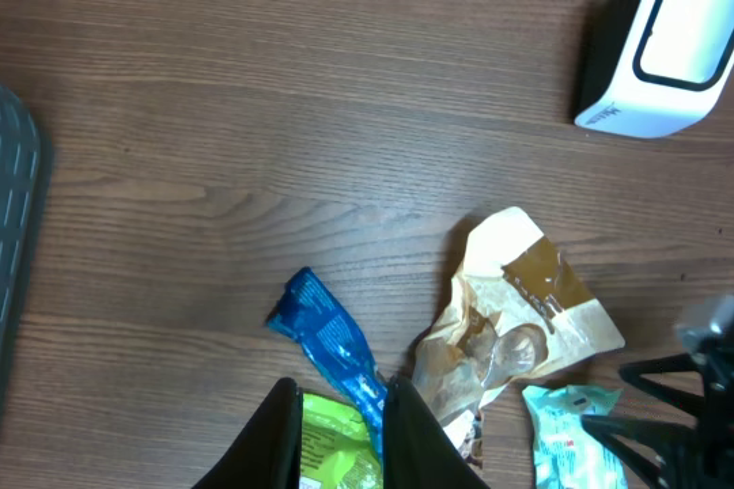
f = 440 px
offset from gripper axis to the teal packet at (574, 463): 20.9 cm to the right, 26.8 cm down
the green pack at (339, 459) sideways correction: 0.3 cm to the right
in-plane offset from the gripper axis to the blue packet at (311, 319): 1.9 cm to the left, 13.9 cm down
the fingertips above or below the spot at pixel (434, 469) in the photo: above
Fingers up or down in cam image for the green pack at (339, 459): down
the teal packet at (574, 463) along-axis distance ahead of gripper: 19.0 cm
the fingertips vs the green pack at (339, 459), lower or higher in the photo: higher
